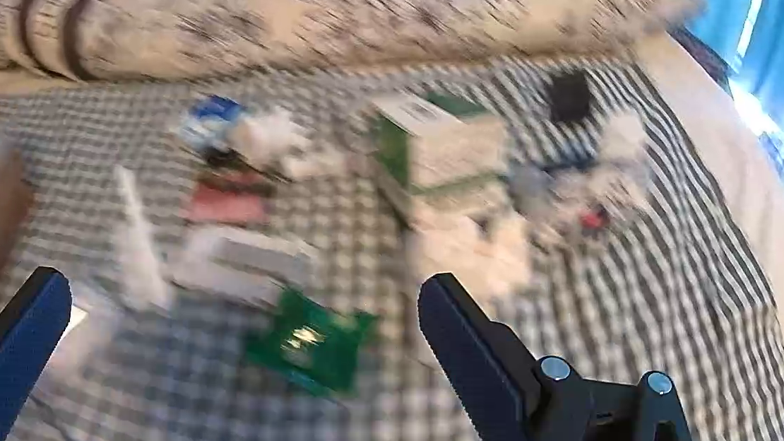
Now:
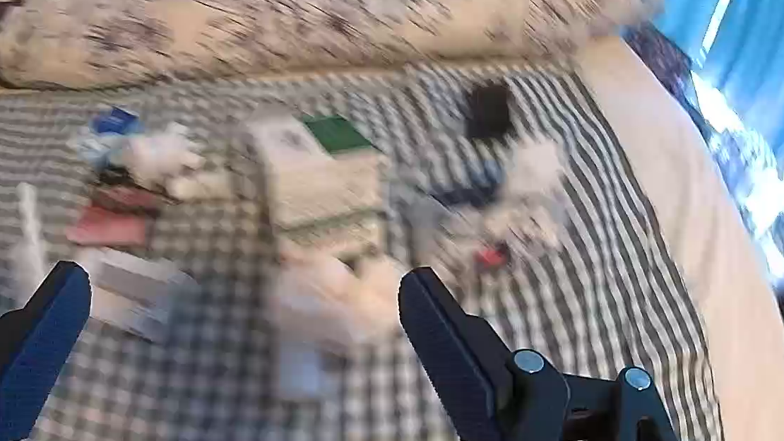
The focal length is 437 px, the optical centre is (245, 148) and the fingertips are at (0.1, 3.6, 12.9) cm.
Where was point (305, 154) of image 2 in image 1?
[434, 120]
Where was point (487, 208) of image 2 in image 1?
[589, 171]
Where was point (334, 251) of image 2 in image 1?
[464, 213]
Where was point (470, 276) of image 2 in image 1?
[576, 238]
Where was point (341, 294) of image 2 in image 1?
[481, 250]
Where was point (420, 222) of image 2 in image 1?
[527, 190]
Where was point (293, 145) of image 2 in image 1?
[421, 113]
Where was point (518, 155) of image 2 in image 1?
[609, 124]
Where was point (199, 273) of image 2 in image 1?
[323, 246]
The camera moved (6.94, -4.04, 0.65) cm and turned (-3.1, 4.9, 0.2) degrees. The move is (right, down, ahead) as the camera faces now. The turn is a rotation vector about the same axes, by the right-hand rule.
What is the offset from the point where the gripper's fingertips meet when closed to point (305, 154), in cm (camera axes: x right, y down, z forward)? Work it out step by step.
Match in image 1: (434, 120)
Lens distortion: too large to triangulate
Depth: about 28.6 cm
Right of the camera = (x - centre x) * depth / focal length = (305 - 245) * 28.6 / 437 = 3.9 cm
Down from the camera = (y - centre y) * depth / focal length = (154 - 148) * 28.6 / 437 = 0.4 cm
From the fingertips = (right, down, depth) - fingertips = (3.9, 0.4, 28.6) - (0.1, 3.6, 12.9) = (3.8, -3.2, 15.7) cm
Between the fingers? no
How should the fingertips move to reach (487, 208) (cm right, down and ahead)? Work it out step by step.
Match in image 1: (589, 171)
Lens distortion: large, but it has little effect on this depth
Without the rotation = (589, 171) rotated by (3.1, -4.9, -0.2) degrees = (532, 146)
Disparity in y = 146 - 208 = -62 px
Pixels from centre = 146 - 148 = -2 px
Depth = (focal length * move down - pixels from centre * move ahead) / disparity = (437 * (-4.04) - (-2) * 0.65) / (-62) = (-1765.48 - (-1.3)) / (-62) = -1764.18 / (-62) = 28.5 cm
Right of the camera: about 17.9 cm
Down from the camera: about 4.4 cm
From the fingertips = (right, down, depth) - fingertips = (17.9, 4.4, 28.5) - (0.1, 3.6, 12.9) = (17.8, 0.8, 15.6) cm
Between the fingers? no
